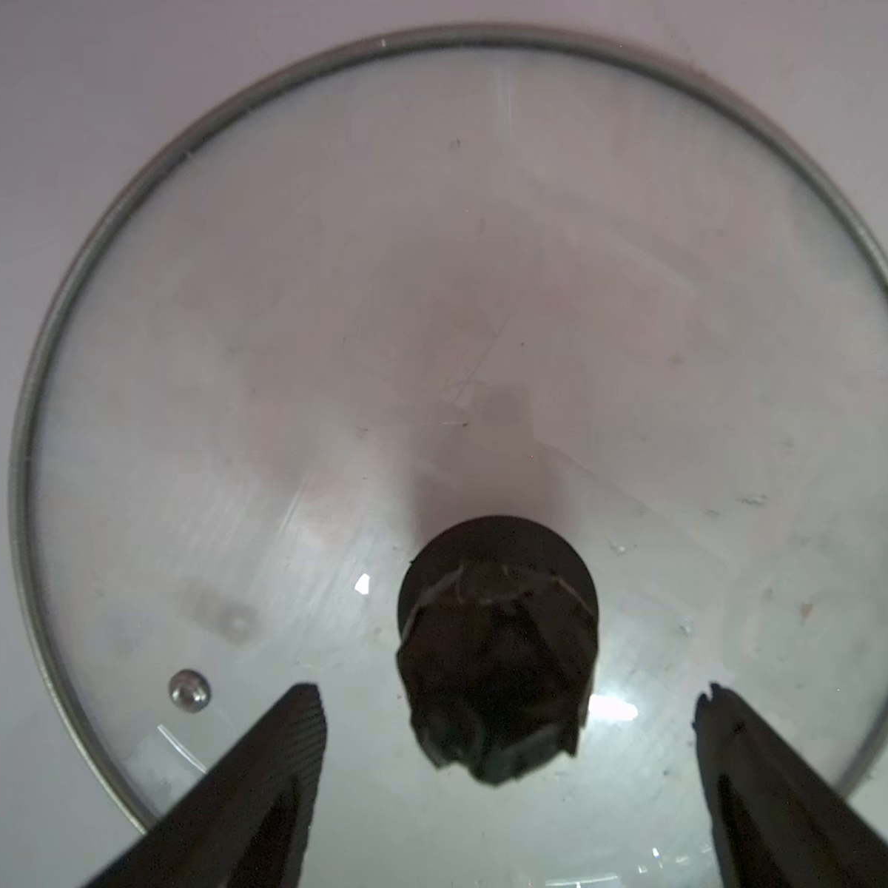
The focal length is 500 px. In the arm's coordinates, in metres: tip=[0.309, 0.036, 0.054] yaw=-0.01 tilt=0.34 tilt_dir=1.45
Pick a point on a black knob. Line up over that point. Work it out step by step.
Black knob: pixel (496, 645)
Going straight down, the gripper lands at: (513, 719)
Error right in the image ≈ -0.002 m
Error up in the image ≈ 0.017 m
Image right, in the arm's axes = (cos(yaw), sin(yaw)) = (cos(-0.01), sin(-0.01)) = (1.000, -0.010)
Image up, in the arm's axes = (-sin(yaw), cos(yaw)) = (0.010, 1.000)
Move = error right · image right + error up · image up = -0.002 · (1.000, -0.010) + 0.017 · (0.010, 1.000) = (-0.002, 0.017) m
New position = tip + move = (0.309, 0.036) + (-0.002, 0.017) = (0.307, 0.053) m
Length of the move = √((-0.002)² + 0.017²) = 0.017 m
Lined up before the move (within 0.02 m)? 0.017 < 0.02, so yes
